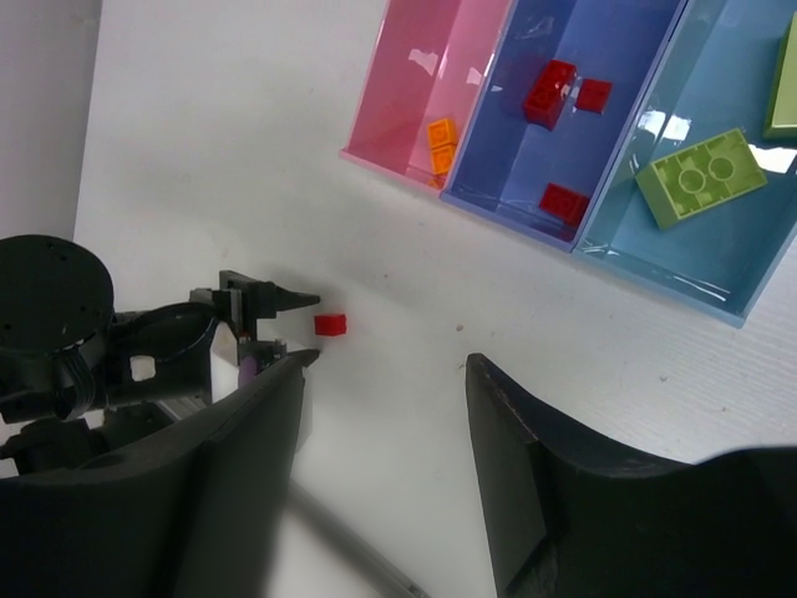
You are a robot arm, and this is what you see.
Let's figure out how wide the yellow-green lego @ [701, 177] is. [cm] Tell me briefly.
roughly 3.2 cm
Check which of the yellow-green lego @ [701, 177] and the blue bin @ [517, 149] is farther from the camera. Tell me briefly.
The blue bin, I'd say.
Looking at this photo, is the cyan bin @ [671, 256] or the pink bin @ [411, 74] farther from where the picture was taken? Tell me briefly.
It would be the pink bin.
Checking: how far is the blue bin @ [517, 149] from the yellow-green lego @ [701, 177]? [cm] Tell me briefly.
Around 10.6 cm, point to point.
